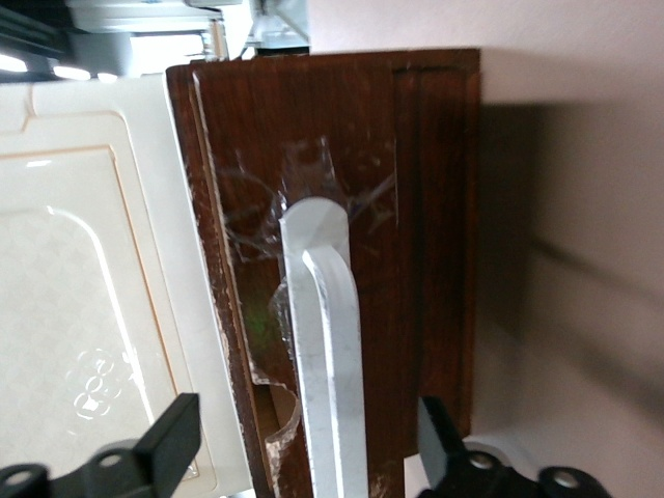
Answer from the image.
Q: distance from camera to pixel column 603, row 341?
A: Maybe 22.5 cm.
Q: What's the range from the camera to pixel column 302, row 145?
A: Roughly 26.0 cm.
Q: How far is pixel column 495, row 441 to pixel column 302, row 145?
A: Approximately 30.6 cm.
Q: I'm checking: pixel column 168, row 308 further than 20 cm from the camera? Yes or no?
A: yes
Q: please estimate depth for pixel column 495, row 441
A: Around 35.9 cm.
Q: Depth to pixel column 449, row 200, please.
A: About 30.4 cm.
